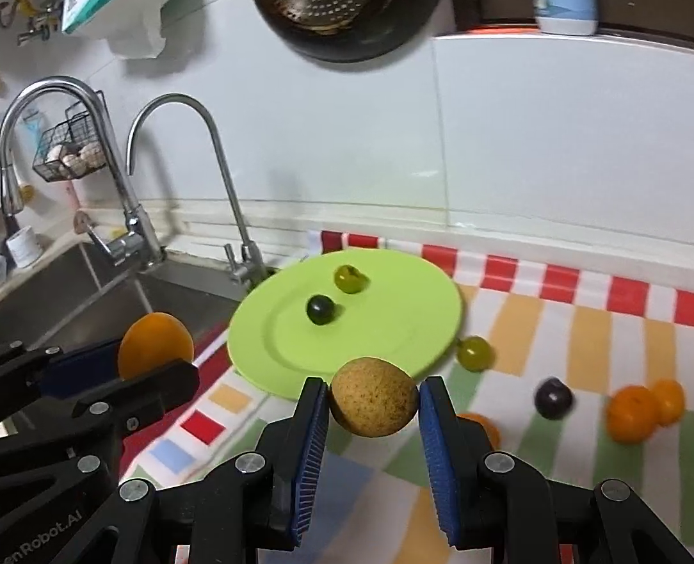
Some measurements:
> Checking: how far is the speckled yellow fruit at pixel (374,396) from the spot at pixel (527,184)? Round it.
32 centimetres
> Straight-line distance, the spot at pixel (372,459) to the spot at pixel (426,526)? Round it.
6 centimetres
> In the actual world, the spot at pixel (600,68) is how far from the spot at pixel (450,491)? Round it.
35 centimetres
> Given the speckled yellow fruit at pixel (374,396) and the spot at pixel (426,526), return the one closer to the camera.
the speckled yellow fruit at pixel (374,396)
